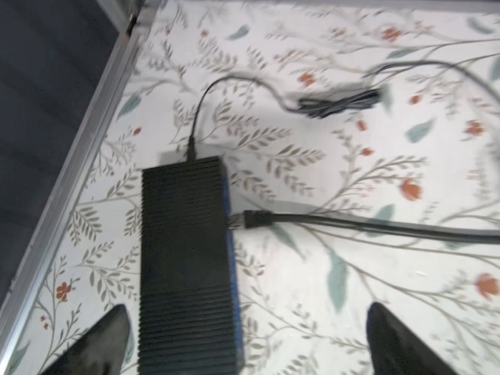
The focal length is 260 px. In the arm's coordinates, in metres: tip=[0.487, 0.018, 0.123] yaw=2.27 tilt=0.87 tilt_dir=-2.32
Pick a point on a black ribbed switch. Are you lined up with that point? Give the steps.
Black ribbed switch: at (186, 271)
Where the gripper would land if lowered straight down: (266, 303)
Error right in the picture: about -0.053 m
Error up in the picture: about 0.020 m
Picture right, in the arm's axes = (cos(yaw), sin(yaw)) = (cos(2.27), sin(2.27)) = (-0.644, 0.765)
Picture up, in the arm's axes = (-sin(yaw), cos(yaw)) = (-0.765, -0.644)
Move = error right * picture right + error up * picture up = -0.053 * (-0.644, 0.765) + 0.020 * (-0.765, -0.644) = (0.019, -0.053) m
New position = tip + move = (0.487, 0.018) + (0.019, -0.053) = (0.506, -0.035) m
Distance to move = sqrt(0.019^2 + (-0.053)^2) = 0.056 m
Lined up (within 0.02 m)? 0.056 >= 0.02, so no
